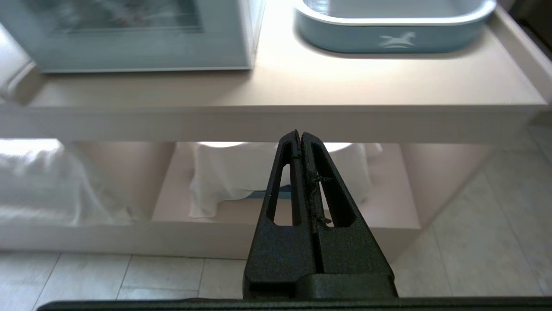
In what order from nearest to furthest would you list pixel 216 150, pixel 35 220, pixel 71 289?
pixel 216 150
pixel 35 220
pixel 71 289

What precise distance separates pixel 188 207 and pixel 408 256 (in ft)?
2.971

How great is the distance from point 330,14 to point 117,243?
3.544ft

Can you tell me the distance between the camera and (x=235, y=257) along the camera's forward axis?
112.2cm

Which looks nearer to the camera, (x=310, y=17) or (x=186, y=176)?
(x=310, y=17)

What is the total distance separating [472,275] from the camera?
44.14 inches

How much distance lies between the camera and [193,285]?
112.5 cm

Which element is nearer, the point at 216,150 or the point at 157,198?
the point at 216,150

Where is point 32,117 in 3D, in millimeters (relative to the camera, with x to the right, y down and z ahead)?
(-426, -70, 487)

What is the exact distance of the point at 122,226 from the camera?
2.976 feet

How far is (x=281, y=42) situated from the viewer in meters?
0.521

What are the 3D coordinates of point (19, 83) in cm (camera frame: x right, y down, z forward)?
(-42.1, -12.1, 45.5)

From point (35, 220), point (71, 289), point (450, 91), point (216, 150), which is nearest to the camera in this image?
point (450, 91)

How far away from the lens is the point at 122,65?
472mm

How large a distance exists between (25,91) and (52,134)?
0.095m

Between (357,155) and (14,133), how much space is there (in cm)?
73.8

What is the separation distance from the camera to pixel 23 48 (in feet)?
1.483

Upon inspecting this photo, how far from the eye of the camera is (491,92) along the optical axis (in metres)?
0.423

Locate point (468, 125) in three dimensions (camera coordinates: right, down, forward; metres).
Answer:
(0.306, -0.051, 0.449)

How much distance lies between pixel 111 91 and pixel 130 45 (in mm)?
83

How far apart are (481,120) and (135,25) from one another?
1.787 feet

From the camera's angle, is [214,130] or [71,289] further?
[71,289]

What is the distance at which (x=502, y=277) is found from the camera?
3.662ft
